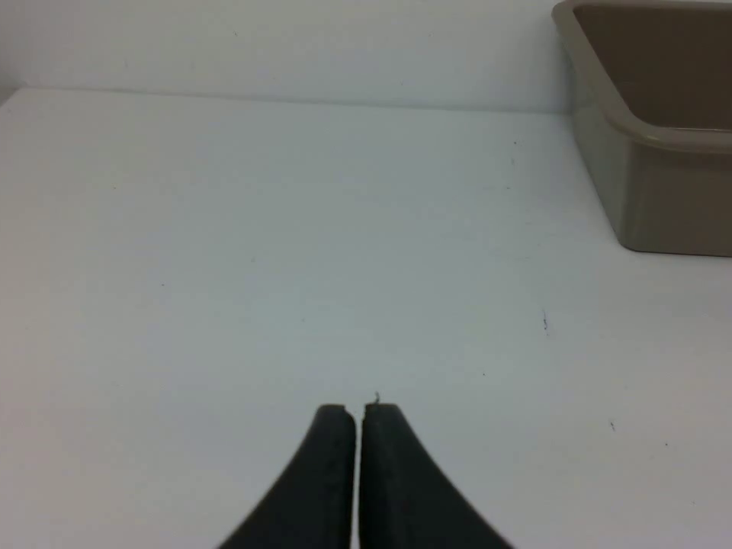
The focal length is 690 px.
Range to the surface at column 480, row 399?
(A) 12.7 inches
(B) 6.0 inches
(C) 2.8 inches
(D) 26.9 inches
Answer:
A
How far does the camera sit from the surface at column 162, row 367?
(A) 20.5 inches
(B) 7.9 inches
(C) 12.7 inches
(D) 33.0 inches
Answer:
C
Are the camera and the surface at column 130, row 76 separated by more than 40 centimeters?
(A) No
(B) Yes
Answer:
B
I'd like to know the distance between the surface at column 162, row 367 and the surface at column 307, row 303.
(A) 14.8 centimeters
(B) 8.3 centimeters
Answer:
B
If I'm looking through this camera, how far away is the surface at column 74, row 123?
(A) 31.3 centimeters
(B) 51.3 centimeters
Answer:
B
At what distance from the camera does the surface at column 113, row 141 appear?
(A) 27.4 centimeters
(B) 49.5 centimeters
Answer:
B
